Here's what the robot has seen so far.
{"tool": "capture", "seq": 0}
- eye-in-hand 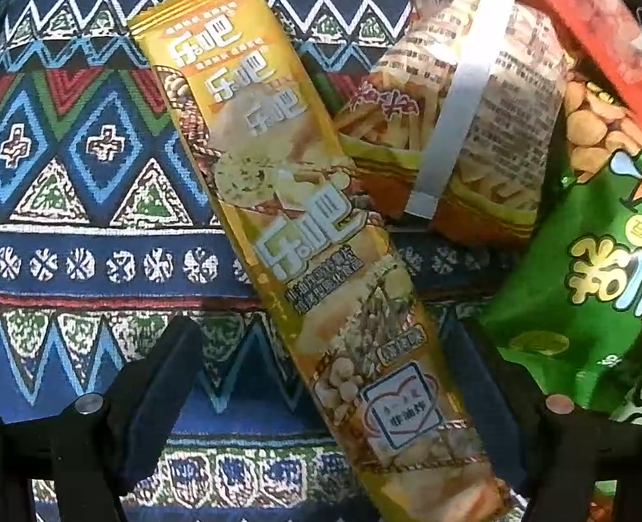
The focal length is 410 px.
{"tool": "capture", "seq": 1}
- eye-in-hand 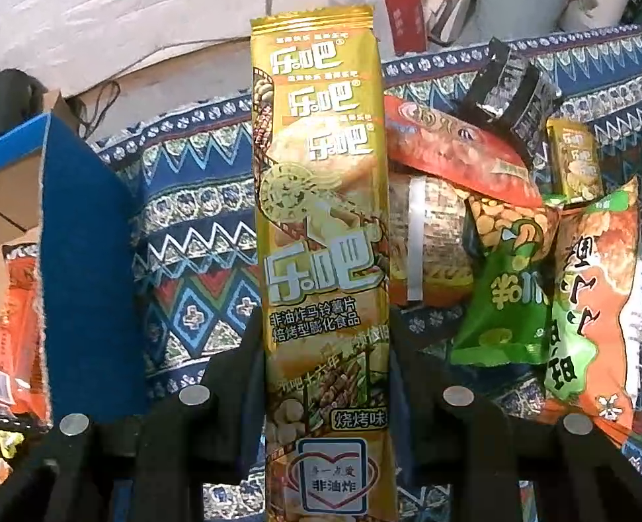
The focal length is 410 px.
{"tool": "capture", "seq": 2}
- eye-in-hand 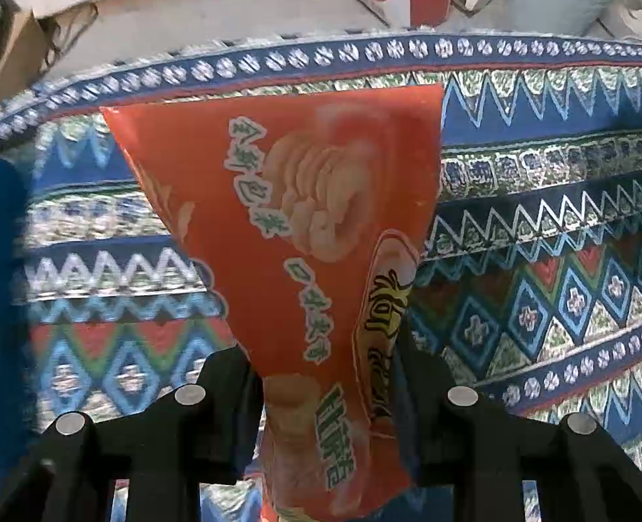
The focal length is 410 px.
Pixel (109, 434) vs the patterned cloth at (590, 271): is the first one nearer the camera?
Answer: Yep.
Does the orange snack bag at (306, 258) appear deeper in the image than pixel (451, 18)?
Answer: Nope.
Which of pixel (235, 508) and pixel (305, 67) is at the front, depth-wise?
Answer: Pixel (235, 508).
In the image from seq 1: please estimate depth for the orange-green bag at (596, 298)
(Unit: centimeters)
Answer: 18.4 cm.
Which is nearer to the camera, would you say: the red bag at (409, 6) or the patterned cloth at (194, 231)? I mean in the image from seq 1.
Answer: The patterned cloth.
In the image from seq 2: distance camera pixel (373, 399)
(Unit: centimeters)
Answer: 10.0 cm.
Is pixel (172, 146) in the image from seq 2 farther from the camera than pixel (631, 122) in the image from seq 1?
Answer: Nope.
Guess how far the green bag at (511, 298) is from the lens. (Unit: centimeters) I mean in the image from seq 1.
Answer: 22.1 cm.
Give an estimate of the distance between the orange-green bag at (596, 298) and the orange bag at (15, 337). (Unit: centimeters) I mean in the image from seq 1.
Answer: 34.3 cm.
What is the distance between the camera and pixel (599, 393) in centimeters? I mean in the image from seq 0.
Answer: 11.3 cm.
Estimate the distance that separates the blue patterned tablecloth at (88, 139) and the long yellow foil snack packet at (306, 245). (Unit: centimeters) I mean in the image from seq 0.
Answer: 8.6 cm.
